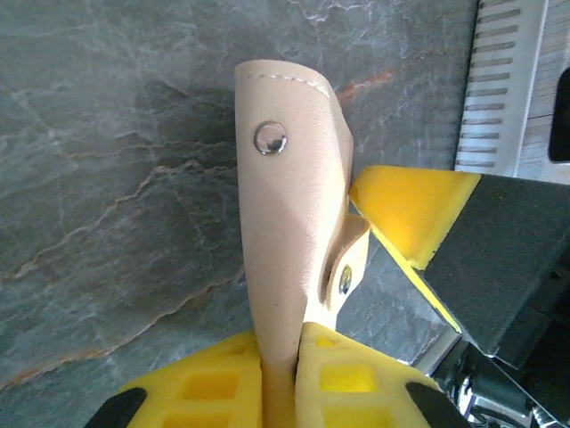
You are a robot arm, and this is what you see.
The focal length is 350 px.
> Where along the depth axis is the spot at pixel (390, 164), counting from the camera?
178 mm
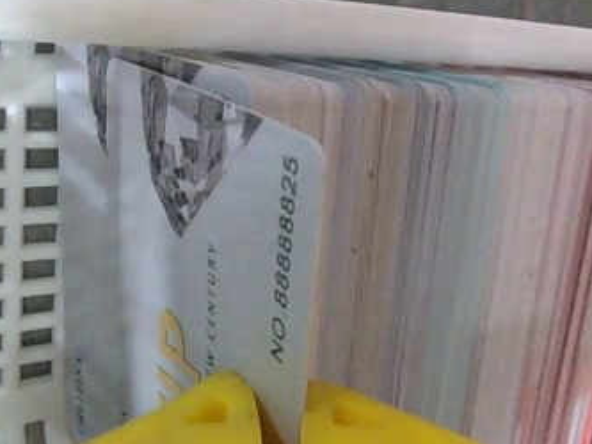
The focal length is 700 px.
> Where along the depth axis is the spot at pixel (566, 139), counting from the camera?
119 mm
